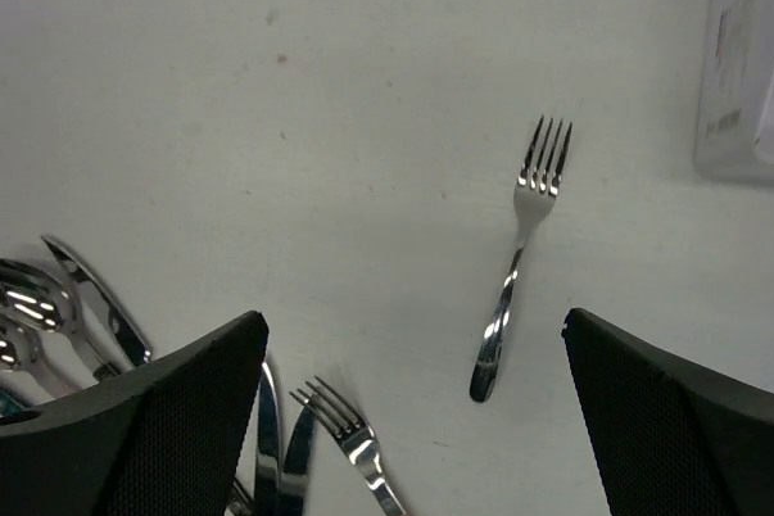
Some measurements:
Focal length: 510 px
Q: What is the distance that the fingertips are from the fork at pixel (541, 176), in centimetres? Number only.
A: 16.5
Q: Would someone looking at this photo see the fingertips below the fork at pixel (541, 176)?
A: yes
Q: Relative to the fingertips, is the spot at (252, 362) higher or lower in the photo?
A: lower
